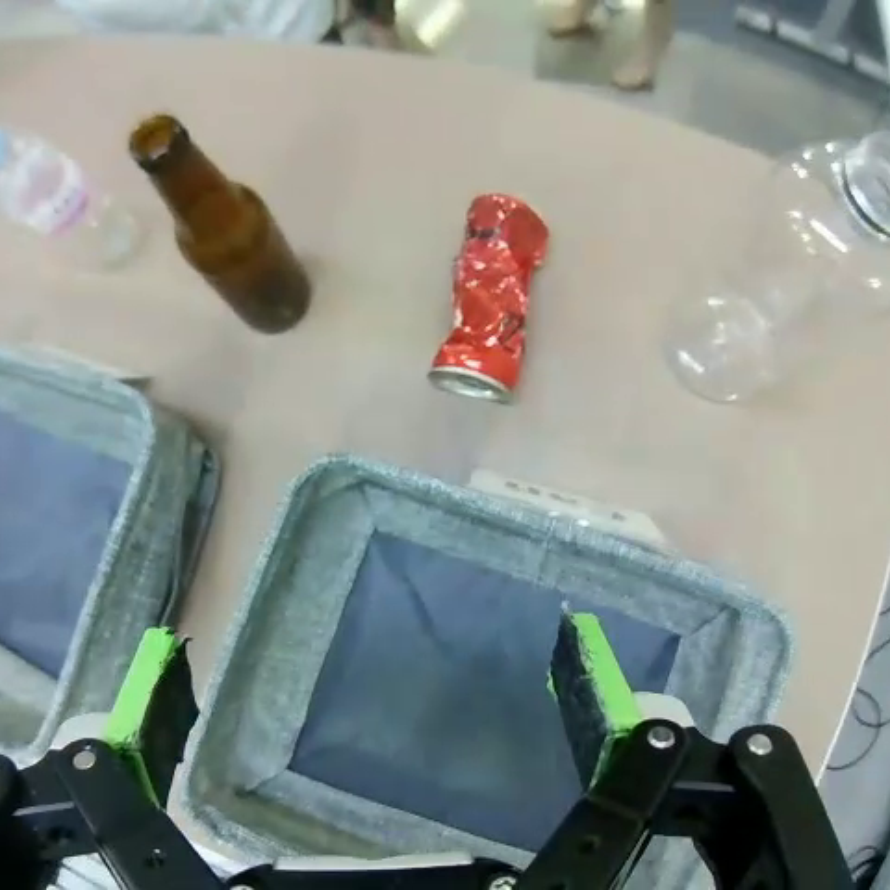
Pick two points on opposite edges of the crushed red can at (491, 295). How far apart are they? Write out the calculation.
Physical span ≈ 4.7 cm
Endpoints: (453, 287), (529, 304)
Span in pixels = √((529 − 453)² + (304 − 287)²) = 78 px
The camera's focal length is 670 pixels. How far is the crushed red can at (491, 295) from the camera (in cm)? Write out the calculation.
Distance = focal length × physical span ÷ span in pixels = 670 × 4.7 ÷ 78 = 40.4 cm
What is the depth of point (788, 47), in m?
1.234
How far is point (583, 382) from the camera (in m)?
0.405
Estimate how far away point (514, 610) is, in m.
0.385
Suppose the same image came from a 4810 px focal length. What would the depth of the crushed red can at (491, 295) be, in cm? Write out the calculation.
Distance = focal length × physical span ÷ span in pixels = 4810 × 4.7 ÷ 78 = 289.8 cm
